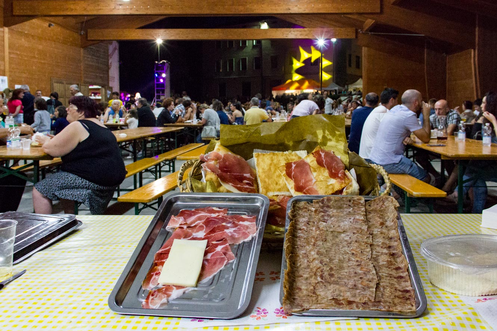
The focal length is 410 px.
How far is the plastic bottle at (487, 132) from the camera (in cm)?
416.0
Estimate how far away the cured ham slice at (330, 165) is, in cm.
131.7
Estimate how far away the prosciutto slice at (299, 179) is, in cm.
128.8
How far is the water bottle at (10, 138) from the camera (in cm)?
401.6
